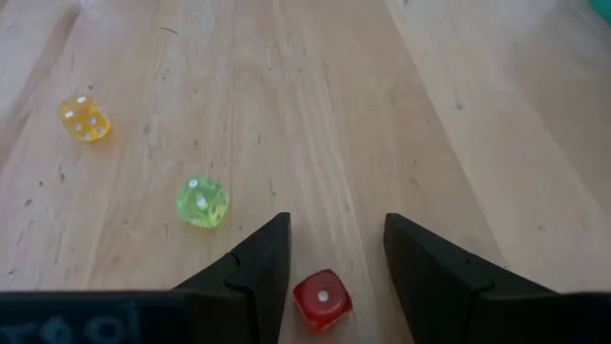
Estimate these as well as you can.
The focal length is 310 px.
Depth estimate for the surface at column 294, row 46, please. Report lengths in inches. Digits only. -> 6.6
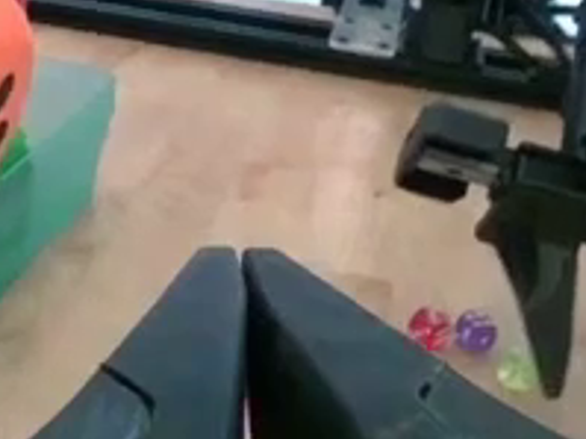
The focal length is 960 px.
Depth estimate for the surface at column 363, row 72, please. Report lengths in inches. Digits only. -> 29.4
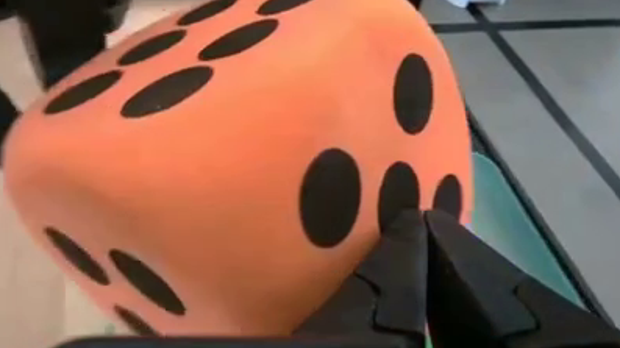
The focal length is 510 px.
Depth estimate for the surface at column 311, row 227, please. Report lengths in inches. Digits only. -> 3.6
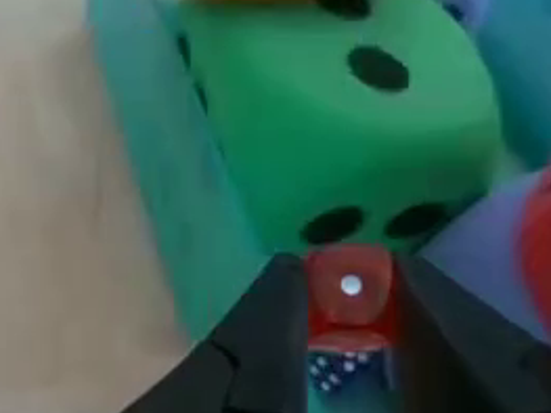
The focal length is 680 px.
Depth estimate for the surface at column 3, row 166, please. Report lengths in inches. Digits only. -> 8.4
